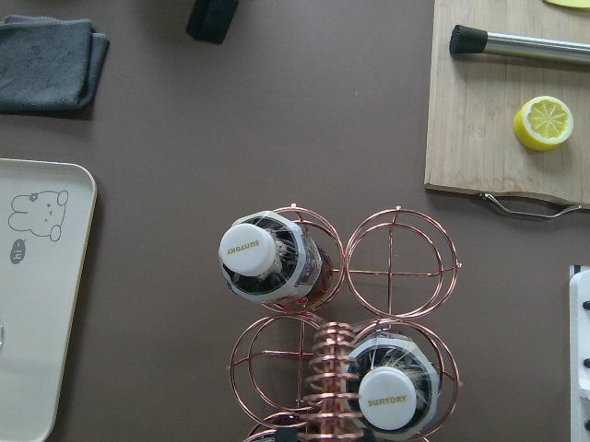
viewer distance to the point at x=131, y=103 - 20.4 in
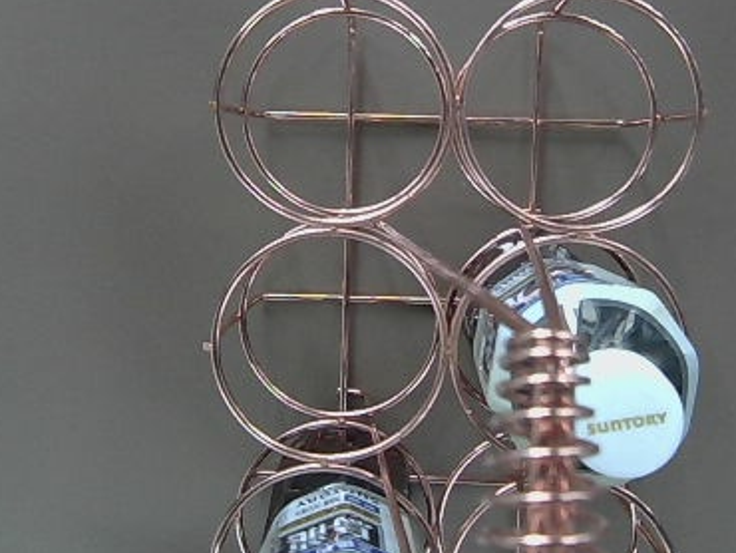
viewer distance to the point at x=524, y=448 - 9.9 in
